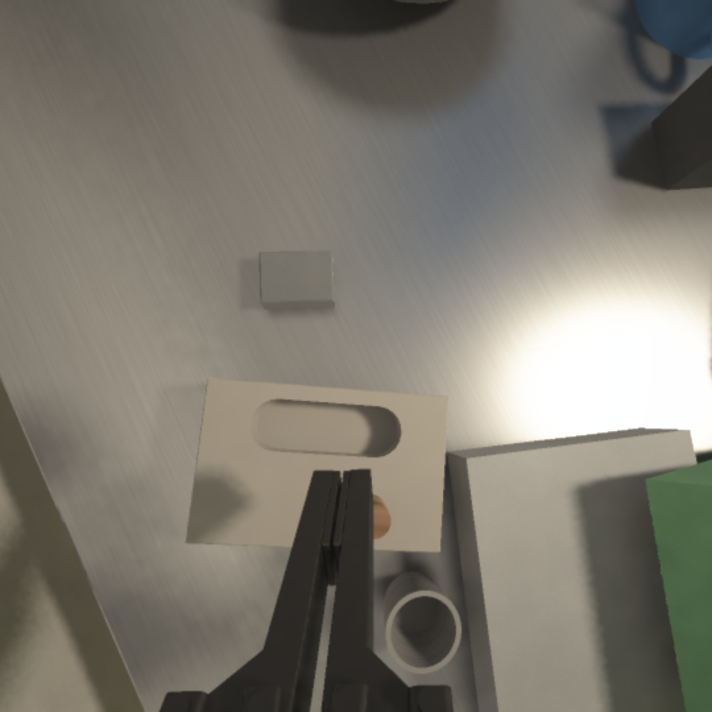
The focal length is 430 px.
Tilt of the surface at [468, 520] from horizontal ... 89°
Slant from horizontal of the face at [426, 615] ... 1°
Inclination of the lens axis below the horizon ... 82°
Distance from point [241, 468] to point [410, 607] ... 10.7 cm
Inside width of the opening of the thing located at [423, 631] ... 2.8 cm
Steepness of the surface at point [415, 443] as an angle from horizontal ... 0°
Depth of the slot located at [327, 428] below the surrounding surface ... 1.5 cm
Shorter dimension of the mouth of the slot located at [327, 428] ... 2.2 cm
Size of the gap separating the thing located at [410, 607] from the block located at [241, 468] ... 1.6 cm
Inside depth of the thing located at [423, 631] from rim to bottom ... 2.7 cm
